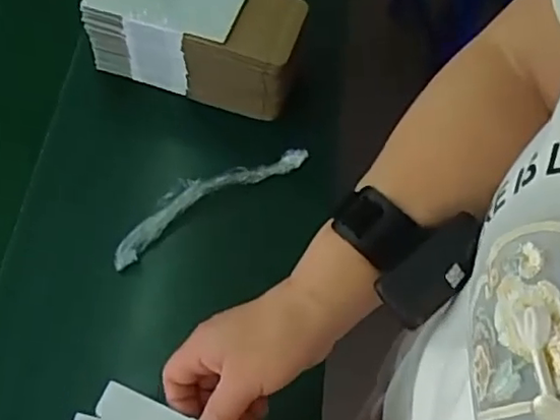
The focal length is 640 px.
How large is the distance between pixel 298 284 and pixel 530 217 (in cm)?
18.7

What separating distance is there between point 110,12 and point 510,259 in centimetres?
50.9

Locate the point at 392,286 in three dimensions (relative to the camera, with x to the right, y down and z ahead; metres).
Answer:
(0.063, 0.042, 0.353)

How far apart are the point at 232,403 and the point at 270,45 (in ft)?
1.161

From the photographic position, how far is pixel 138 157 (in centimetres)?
88.7

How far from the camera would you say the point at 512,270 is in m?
0.227

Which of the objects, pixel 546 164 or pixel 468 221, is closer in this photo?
pixel 546 164

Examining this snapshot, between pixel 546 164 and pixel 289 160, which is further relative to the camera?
pixel 289 160

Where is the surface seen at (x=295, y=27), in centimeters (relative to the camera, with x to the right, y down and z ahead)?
(1.6, -17.9, 61.7)

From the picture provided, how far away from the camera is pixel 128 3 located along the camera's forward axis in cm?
62.9

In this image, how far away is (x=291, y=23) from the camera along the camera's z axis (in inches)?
24.35

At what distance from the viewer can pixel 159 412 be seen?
41.6cm

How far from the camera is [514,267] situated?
0.227m

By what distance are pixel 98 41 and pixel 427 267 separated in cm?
46.1

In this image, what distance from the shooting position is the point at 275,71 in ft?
1.978

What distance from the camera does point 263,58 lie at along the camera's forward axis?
602mm

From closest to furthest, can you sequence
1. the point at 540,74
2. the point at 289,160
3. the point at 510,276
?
the point at 510,276
the point at 540,74
the point at 289,160

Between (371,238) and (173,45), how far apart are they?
1.150 ft

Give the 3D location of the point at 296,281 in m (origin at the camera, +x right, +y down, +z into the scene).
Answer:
(0.011, 0.043, 0.391)

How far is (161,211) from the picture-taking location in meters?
0.608

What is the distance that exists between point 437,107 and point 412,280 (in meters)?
0.110

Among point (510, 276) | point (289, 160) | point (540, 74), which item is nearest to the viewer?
point (510, 276)

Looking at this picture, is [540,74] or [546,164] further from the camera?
[540,74]
